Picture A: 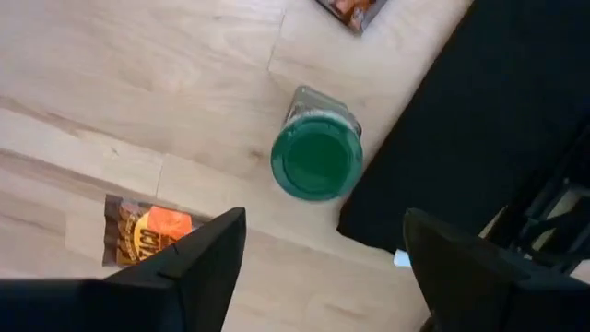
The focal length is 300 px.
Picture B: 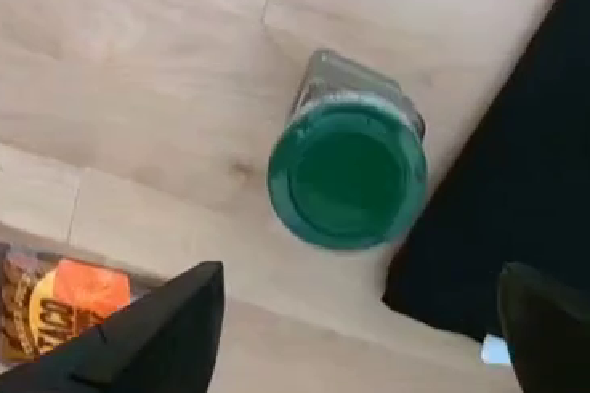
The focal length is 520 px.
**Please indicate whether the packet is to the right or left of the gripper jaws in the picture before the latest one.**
Left.

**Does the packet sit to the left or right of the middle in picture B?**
Left.

